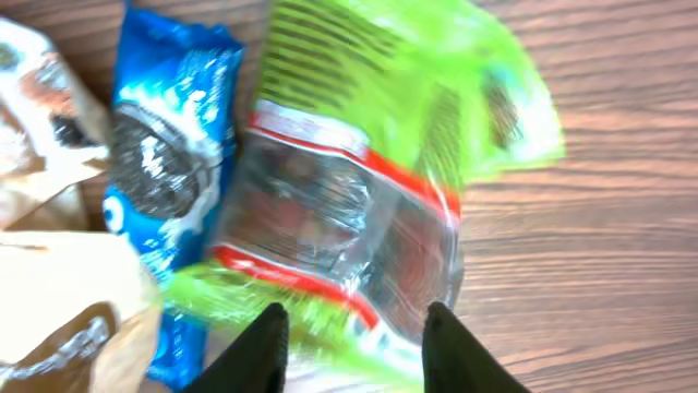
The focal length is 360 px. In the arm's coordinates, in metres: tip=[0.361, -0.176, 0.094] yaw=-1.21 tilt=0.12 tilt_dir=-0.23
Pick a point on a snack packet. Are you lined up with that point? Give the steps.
Snack packet: pixel (83, 309)
Going straight down, the gripper lands at: (338, 211)
Error right in the picture ~ -0.118 m
Error up in the picture ~ -0.041 m
Picture right, in the arm's axes = (cos(yaw), sin(yaw)) = (cos(-1.21), sin(-1.21)) = (0.353, -0.936)
Picture up, in the arm's axes = (-sin(yaw), cos(yaw)) = (0.936, 0.353)
Move = error right * picture right + error up * picture up = -0.118 * (0.353, -0.936) + (-0.041) * (0.936, 0.353) = (-0.080, 0.096) m
Goal = tip + move = (0.361, -0.176) + (-0.080, 0.096) = (0.281, -0.080) m
Distance to move = sqrt((-0.080)**2 + 0.096**2) = 0.125 m
Lined up (within 0.02 m)? 0.125 >= 0.02, so no
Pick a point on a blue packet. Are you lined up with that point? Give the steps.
Blue packet: pixel (178, 60)
Going straight down, the gripper lands at: (338, 211)
Error right in the picture ~ -0.061 m
Error up in the picture ~ 0.067 m
Picture right, in the arm's axes = (cos(yaw), sin(yaw)) = (cos(-1.21), sin(-1.21)) = (0.353, -0.936)
Picture up, in the arm's axes = (-sin(yaw), cos(yaw)) = (0.936, 0.353)
Move = error right * picture right + error up * picture up = -0.061 * (0.353, -0.936) + 0.067 * (0.936, 0.353) = (0.041, 0.081) m
Goal = tip + move = (0.361, -0.176) + (0.041, 0.081) = (0.402, -0.095) m
Distance to move = sqrt(0.041**2 + 0.081**2) = 0.091 m
Lined up (within 0.02 m)? 0.091 >= 0.02, so no
